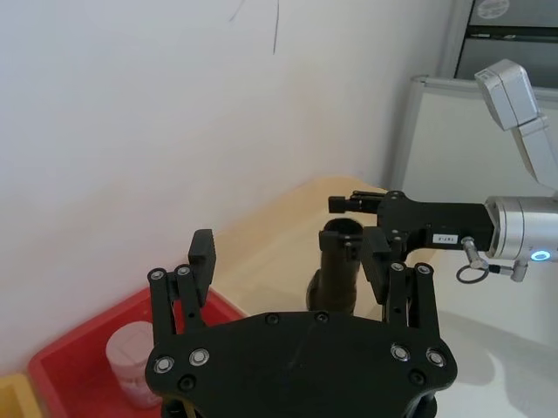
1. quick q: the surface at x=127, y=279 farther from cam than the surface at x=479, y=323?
no
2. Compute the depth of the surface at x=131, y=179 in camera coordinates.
360mm
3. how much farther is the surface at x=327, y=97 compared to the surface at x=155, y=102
220mm
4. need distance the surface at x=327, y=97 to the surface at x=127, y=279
409mm
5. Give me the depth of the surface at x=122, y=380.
325mm
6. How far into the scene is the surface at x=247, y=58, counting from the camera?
415mm
